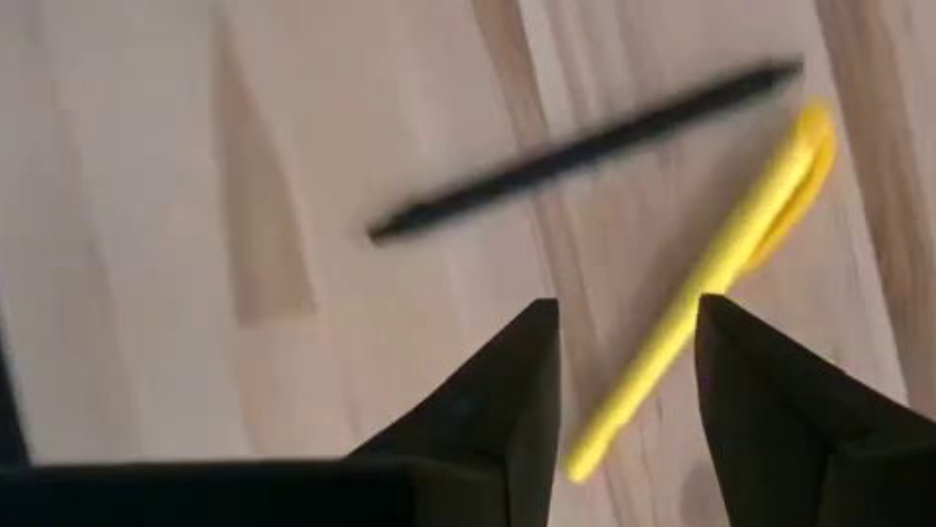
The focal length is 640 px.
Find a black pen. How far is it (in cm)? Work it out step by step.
Position in the image: (582, 153)
Edges: (369, 236), (802, 64)
Size in pixels = √((802 - 369)² + (236 - 64)²) = 466 px
Real size ≈ 14.8 cm
Distance from the camera = focal length × real size / size in pixels = 640 × 14.8 / 466 = 20.3 cm
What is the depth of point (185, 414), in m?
0.228
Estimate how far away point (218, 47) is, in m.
0.221
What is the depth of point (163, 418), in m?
0.230
